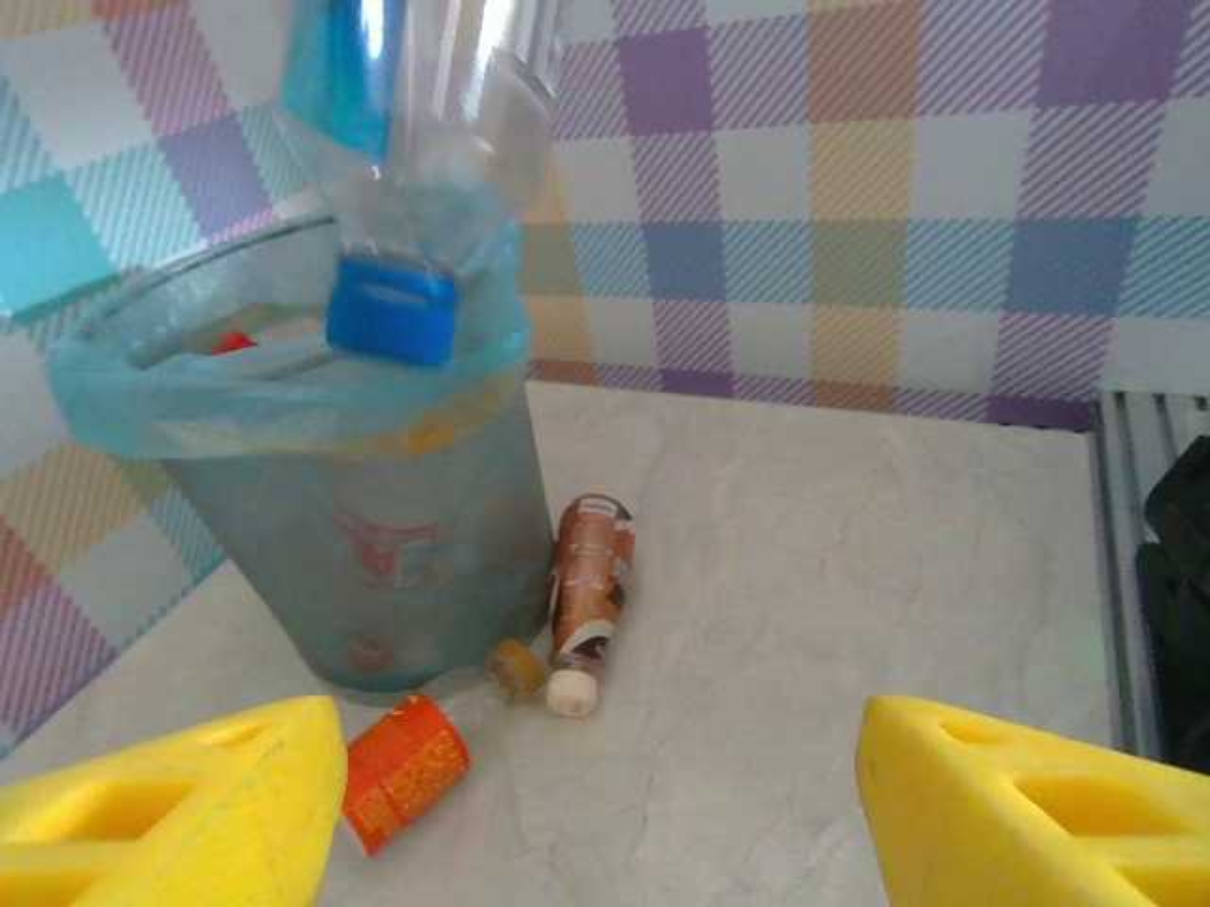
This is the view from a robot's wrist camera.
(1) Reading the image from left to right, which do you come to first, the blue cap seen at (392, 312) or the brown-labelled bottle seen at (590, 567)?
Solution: The blue cap
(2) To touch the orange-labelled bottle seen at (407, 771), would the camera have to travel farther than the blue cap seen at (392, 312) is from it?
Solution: Yes
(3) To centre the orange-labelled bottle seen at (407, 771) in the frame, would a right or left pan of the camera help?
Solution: Left
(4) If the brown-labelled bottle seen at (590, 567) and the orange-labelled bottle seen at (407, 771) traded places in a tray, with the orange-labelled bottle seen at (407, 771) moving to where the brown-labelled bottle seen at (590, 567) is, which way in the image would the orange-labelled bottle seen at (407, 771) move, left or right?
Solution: Right
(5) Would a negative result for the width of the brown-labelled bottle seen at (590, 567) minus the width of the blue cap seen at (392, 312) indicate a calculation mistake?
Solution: Yes
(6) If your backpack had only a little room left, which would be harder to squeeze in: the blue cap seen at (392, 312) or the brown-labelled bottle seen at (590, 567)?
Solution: The brown-labelled bottle
